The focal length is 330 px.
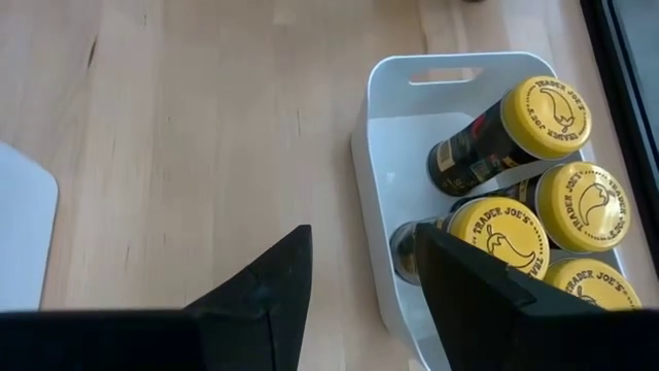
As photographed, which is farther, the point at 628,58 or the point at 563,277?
the point at 628,58

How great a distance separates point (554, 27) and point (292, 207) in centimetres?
33.9

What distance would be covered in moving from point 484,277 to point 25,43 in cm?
35.5

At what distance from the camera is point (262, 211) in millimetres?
257

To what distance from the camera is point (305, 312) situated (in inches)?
3.66

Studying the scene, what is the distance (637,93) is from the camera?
0.33 meters

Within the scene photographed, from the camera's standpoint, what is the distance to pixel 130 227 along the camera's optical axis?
0.24m

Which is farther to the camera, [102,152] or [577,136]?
[102,152]

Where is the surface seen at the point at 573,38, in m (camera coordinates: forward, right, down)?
(0.354, 0.260, -0.156)

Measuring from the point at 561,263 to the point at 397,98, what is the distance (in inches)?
6.13

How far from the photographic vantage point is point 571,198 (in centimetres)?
17.2

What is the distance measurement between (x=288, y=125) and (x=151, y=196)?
0.388ft

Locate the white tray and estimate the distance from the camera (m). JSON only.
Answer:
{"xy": [383, 155], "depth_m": 0.281}

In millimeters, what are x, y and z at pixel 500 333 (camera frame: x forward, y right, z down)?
(62, 32, 28)

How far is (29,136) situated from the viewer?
9.58 inches

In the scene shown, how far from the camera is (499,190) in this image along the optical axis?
21.8 cm

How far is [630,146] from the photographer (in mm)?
319

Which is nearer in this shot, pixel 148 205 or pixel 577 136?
pixel 577 136
